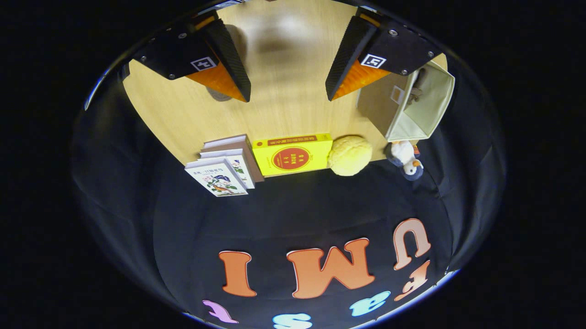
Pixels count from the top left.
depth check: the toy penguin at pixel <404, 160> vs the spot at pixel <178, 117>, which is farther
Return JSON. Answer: {"value": "toy penguin at pixel <404, 160>"}
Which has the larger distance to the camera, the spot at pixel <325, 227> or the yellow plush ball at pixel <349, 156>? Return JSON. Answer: {"value": "spot at pixel <325, 227>"}
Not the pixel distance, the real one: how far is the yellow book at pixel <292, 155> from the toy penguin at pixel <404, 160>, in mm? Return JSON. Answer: {"value_mm": 480}
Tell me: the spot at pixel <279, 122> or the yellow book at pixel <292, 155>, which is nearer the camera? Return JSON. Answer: {"value": "spot at pixel <279, 122>"}
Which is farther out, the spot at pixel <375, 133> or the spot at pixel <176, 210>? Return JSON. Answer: {"value": "spot at pixel <176, 210>"}
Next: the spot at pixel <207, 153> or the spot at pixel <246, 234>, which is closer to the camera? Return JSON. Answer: {"value": "spot at pixel <207, 153>"}
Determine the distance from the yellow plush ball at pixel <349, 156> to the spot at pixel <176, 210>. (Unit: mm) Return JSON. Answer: {"value_mm": 914}
